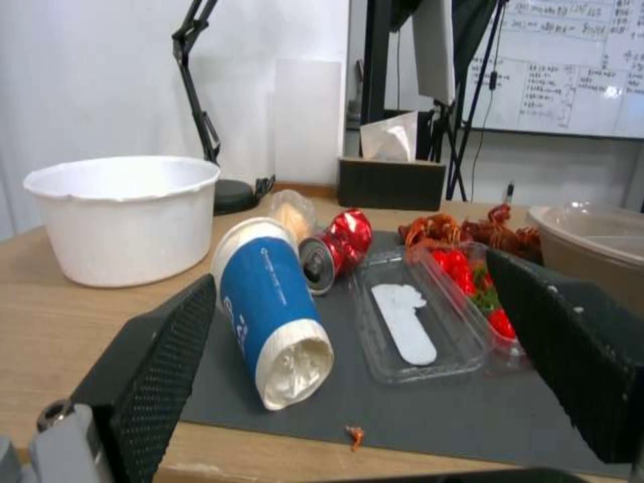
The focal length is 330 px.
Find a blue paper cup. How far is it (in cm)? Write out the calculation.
Position in the image: (272, 309)
Edge pixels: (231, 325), (312, 298)
Size in pixels = sqrt((312 - 231)^2 + (325 - 298)^2) = 85 px
True size: about 6.7 cm
Distance from the camera = focal length * true size / size in pixels = 330 * 6.7 / 85 = 26.0 cm
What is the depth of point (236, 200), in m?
0.66
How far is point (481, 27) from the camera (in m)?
1.25
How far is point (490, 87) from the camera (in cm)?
230.2
